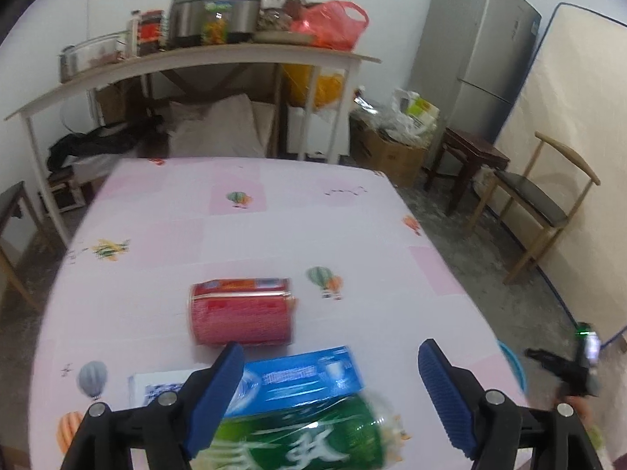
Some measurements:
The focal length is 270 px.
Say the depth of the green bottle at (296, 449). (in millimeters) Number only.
147
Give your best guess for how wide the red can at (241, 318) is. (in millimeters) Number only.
58
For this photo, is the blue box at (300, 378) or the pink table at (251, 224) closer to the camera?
blue box
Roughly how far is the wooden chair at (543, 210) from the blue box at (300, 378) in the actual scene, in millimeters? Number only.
1208
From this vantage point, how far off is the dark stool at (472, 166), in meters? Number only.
1.188
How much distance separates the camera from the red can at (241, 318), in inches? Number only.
8.4
